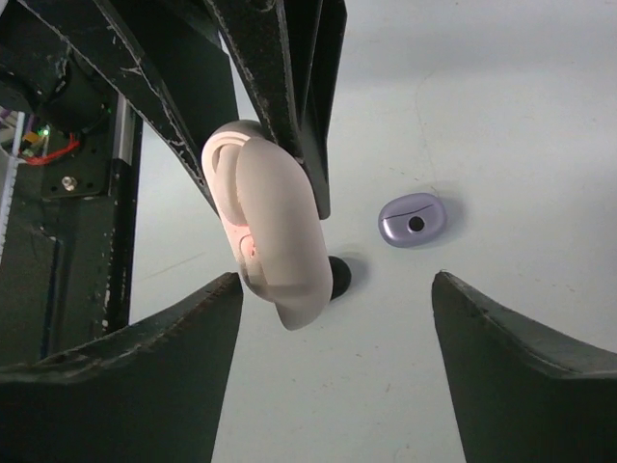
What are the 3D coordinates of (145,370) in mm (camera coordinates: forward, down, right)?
(78, 26, -30)

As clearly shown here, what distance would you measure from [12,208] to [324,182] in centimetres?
44.6

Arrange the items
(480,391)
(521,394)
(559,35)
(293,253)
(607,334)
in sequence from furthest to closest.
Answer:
(559,35) → (607,334) → (293,253) → (480,391) → (521,394)

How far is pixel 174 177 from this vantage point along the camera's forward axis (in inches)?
17.67

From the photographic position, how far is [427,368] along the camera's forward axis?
1.178ft

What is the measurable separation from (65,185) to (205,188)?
0.379m

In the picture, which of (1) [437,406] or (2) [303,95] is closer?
(2) [303,95]

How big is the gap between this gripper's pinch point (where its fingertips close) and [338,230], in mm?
259

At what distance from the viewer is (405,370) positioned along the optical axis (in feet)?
1.186

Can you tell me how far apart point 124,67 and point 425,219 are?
11.88 inches

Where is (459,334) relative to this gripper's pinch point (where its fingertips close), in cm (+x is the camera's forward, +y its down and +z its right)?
(-3.3, 1.2, 3.3)

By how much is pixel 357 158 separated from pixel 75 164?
0.981ft

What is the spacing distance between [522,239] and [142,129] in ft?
1.366

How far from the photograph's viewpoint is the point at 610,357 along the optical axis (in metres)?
0.072

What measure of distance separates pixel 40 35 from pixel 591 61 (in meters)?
0.533

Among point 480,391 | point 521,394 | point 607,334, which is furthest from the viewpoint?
point 607,334

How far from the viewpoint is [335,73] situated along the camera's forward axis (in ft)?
0.489

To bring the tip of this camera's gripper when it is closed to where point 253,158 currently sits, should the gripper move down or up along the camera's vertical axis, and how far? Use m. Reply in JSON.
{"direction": "up", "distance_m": 0.038}

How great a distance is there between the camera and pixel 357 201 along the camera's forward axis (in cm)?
41.2

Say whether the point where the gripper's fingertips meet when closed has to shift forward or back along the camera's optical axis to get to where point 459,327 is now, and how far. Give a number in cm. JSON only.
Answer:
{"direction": "back", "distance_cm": 3.3}

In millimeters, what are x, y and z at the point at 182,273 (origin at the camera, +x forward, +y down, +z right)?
(417, 41, -123)

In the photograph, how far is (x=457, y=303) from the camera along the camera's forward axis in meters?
0.117

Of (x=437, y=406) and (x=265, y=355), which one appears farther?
(x=265, y=355)

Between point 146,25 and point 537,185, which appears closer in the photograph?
point 146,25

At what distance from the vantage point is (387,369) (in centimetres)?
36.4

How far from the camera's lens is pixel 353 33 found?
470mm

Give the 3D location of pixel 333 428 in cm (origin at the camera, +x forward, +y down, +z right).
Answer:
(35.7, 17.1, 2.2)
